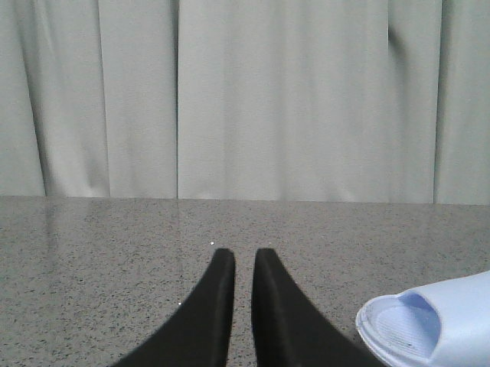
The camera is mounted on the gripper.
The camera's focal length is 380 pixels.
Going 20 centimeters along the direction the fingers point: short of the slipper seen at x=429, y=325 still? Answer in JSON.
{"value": false}

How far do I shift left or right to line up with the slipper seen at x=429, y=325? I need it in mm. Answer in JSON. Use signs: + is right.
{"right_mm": 132}

